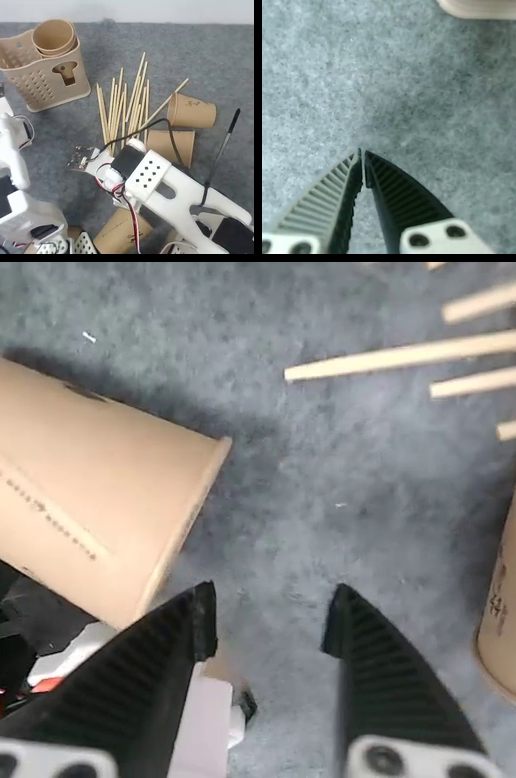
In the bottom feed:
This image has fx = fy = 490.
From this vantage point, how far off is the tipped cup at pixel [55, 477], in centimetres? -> 13.9 centimetres
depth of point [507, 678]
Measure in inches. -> 6.9 inches
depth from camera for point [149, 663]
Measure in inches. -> 4.0 inches
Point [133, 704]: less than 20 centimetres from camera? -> yes
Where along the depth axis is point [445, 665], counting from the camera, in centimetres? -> 25.1 centimetres
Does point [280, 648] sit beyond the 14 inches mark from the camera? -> no
